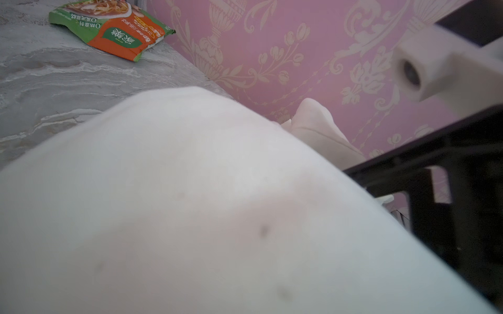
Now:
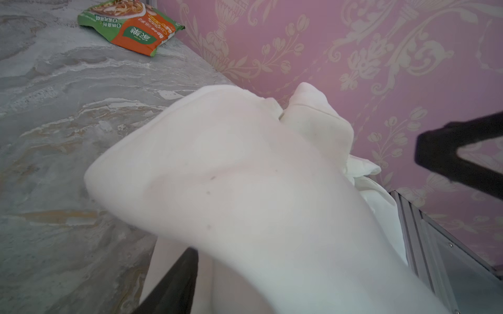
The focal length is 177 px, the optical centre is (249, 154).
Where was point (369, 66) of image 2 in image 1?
[373, 80]
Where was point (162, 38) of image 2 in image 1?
[148, 41]
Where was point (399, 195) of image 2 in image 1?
[401, 214]
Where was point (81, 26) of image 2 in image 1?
[52, 24]
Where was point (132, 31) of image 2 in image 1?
[113, 32]
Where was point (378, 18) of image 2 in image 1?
[384, 31]
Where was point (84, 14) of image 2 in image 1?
[57, 11]
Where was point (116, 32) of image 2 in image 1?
[95, 33]
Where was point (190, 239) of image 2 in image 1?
moved
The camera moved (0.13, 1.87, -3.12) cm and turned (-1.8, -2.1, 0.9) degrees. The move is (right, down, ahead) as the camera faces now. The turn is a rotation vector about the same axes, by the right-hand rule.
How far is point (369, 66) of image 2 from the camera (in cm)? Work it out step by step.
Match in image 1: (373, 80)
Lens distortion: small, but non-square pixels can throw off triangulation
Depth ≈ 31.5 cm
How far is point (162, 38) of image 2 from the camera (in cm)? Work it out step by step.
Match in image 1: (148, 41)
Lens distortion: small, but non-square pixels can throw off triangulation
Depth ≈ 32.4 cm
